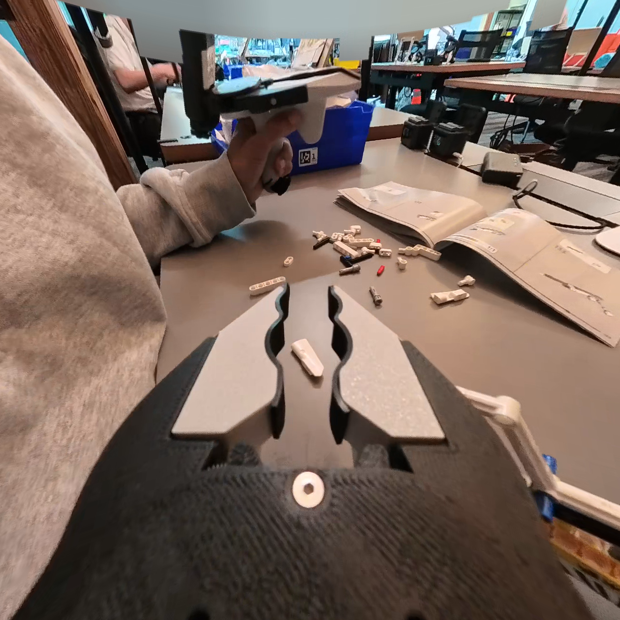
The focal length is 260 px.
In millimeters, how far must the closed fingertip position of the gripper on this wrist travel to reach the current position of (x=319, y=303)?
107

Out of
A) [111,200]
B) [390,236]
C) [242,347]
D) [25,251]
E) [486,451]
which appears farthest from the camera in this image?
[390,236]

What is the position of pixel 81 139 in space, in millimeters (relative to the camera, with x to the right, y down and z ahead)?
(-186, -138, 212)

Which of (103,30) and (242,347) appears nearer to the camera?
(242,347)

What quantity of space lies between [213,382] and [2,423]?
128 millimetres

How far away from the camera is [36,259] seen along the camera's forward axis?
15.1 cm

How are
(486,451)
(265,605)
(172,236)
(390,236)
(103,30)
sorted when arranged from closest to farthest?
(265,605), (486,451), (172,236), (390,236), (103,30)

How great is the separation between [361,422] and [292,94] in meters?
0.316

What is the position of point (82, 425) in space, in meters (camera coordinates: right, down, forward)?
(-0.133, 0.067, 0.153)

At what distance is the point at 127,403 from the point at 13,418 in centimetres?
5.5

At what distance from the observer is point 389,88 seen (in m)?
2.797

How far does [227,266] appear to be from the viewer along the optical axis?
307mm

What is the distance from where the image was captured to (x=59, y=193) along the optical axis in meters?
0.171

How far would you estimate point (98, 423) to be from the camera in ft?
0.521

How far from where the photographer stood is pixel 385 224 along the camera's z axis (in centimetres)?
36.9

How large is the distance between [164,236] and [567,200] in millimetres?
612

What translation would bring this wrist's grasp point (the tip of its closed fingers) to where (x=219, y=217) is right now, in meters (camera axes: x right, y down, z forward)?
(-0.113, -0.102, 0.174)

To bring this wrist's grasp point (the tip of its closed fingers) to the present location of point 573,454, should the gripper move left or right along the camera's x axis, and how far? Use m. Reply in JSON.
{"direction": "right", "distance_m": 0.162}

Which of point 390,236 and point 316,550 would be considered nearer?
point 316,550

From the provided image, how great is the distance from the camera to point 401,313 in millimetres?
248

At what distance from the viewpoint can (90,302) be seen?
17.6cm

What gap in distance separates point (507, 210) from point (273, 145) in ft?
0.996

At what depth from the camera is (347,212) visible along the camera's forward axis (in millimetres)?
402

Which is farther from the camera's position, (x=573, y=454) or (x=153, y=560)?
(x=573, y=454)

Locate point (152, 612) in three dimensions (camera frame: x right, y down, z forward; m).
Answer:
(-0.022, 0.043, 0.037)

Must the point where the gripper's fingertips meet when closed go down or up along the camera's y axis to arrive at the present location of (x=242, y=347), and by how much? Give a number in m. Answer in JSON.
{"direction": "down", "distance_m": 0.027}

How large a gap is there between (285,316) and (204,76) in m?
0.286
